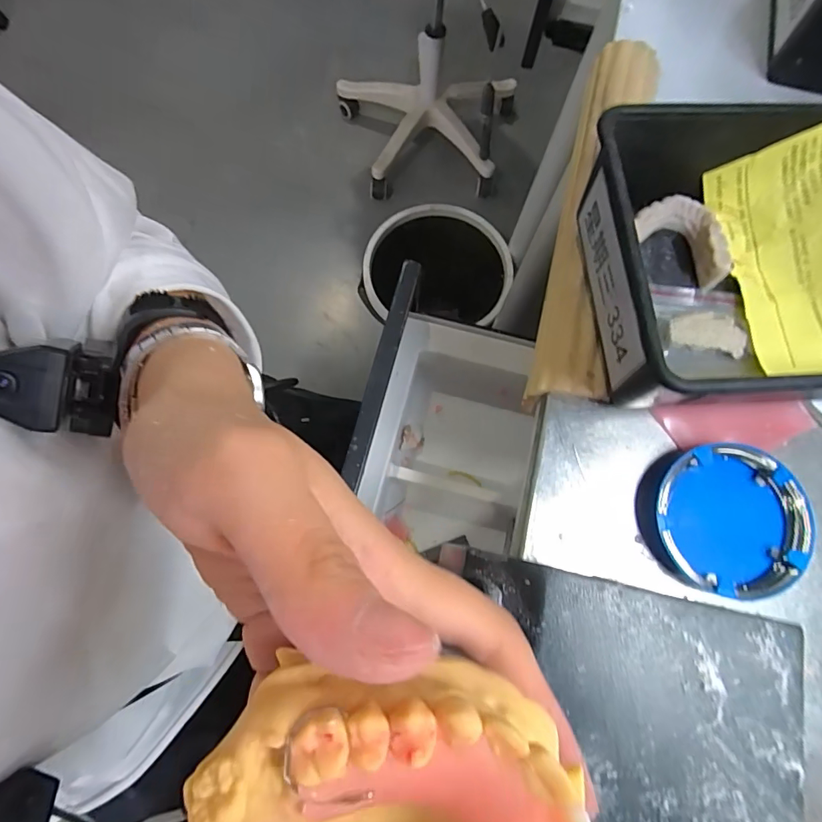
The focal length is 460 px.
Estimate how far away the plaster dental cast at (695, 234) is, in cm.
27.5
